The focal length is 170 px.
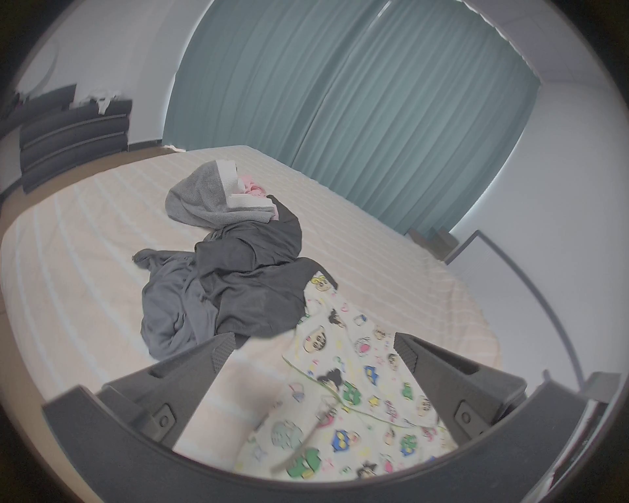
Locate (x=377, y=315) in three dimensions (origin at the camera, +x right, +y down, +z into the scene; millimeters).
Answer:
(181, 181, 445)

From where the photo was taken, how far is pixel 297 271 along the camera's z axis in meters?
0.339

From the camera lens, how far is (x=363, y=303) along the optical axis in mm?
456

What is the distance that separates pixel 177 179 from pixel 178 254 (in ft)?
1.331

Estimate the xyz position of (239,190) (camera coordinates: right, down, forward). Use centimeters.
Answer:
(-18.8, -15.5, 39.6)

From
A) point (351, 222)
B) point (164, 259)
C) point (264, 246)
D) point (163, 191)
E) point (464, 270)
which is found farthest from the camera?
point (464, 270)

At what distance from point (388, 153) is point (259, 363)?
1573 mm

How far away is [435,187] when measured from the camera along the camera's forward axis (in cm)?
128.9

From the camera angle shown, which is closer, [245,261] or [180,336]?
[180,336]

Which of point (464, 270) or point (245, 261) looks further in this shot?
point (464, 270)

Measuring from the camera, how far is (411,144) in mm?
1136

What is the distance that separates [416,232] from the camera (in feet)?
5.144

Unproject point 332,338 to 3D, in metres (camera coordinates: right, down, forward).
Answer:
(0.035, 0.170, 0.306)

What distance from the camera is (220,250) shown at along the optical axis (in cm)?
26.3

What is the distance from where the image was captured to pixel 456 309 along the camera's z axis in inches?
25.36

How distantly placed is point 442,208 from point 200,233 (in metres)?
1.869

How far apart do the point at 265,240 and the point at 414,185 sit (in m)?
1.514

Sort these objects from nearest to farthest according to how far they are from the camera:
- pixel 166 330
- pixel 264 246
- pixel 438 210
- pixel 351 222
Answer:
pixel 166 330 < pixel 264 246 < pixel 351 222 < pixel 438 210

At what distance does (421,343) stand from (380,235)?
3.210 feet

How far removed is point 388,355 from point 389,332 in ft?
0.248

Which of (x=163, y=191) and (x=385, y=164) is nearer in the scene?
(x=163, y=191)

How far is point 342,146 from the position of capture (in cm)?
126.3

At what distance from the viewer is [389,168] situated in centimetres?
129.2
